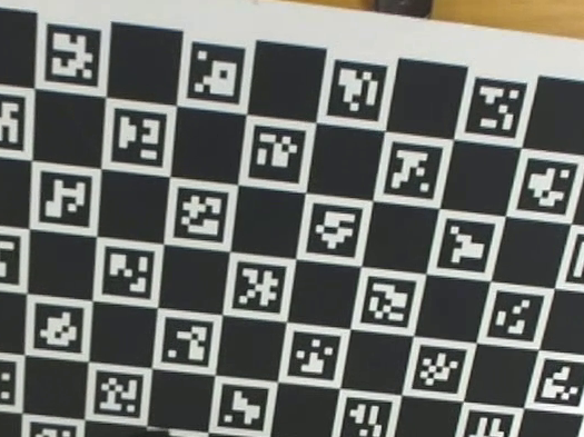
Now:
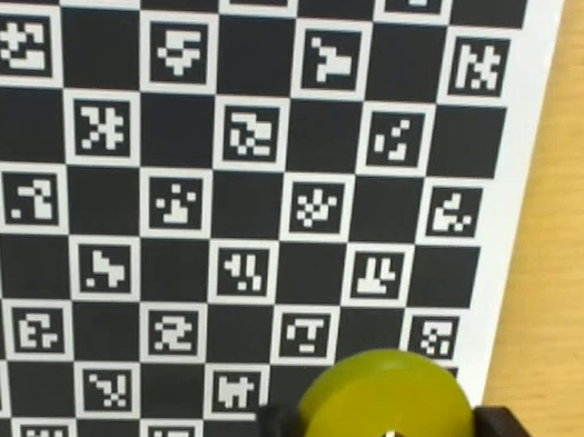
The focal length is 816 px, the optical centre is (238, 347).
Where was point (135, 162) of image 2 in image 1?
[283, 318]
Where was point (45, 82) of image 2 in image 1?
[215, 246]
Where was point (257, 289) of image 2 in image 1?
[377, 436]
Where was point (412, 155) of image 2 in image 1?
[529, 330]
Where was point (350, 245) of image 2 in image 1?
[466, 404]
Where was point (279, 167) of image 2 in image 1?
[410, 332]
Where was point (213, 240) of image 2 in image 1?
[342, 390]
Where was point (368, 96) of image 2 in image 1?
[495, 278]
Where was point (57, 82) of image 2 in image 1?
[225, 247]
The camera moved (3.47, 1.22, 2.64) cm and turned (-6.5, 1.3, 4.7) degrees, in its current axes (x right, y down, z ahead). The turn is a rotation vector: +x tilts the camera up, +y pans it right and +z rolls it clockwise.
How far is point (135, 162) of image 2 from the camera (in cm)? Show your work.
In image 1: (283, 318)
Lens distortion: small
Corrected for the turn = (283, 318) rotated by (6.5, -1.3, -4.7) degrees = (258, 222)
Parallax in x = 258 - 135 = 123 px
Pixels from centre = 258 - 238 = 20 px
Depth = (focal length × move right - pixels from centre × move ahead) / parallax = (816 × 3.47 - 20 × 2.64) / 123 = (2831.52 - 52.8) / 123 = 2778.72 / 123 = 22.6 cm
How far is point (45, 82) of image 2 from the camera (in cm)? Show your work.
In image 1: (215, 246)
Lens distortion: small
Corrected for the turn = (215, 246) rotated by (6.5, -1.3, -4.7) degrees = (184, 153)
Parallax in x = 184 - 45 = 139 px
Pixels from centre = 184 - 238 = -54 px
Depth = (focal length × move right - pixels from centre × move ahead) / parallax = (816 × 3.47 - (-54) × 2.64) / 139 = (2831.52 - (-142.56)) / 139 = 2974.08 / 139 = 21.4 cm
